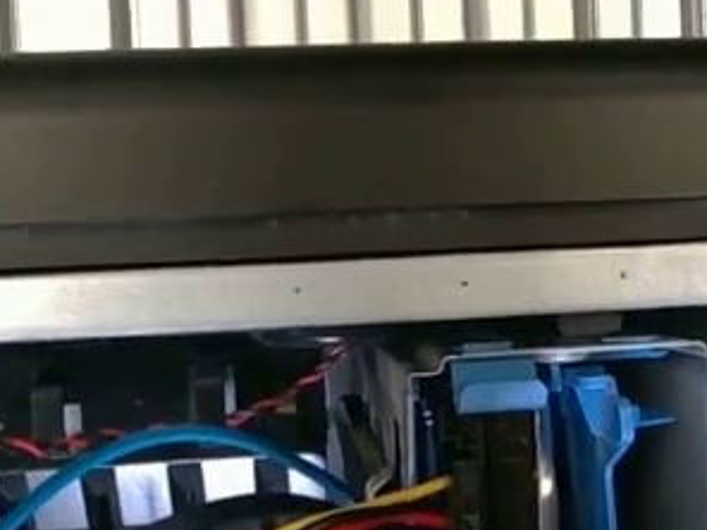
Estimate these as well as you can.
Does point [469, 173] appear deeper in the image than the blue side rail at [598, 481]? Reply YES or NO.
NO
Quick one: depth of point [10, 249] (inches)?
6.1 inches
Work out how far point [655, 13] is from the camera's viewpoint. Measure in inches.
13.3 inches
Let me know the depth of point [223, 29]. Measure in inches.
12.9 inches
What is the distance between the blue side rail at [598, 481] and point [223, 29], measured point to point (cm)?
20.5 centimetres
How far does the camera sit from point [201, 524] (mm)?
205 millimetres
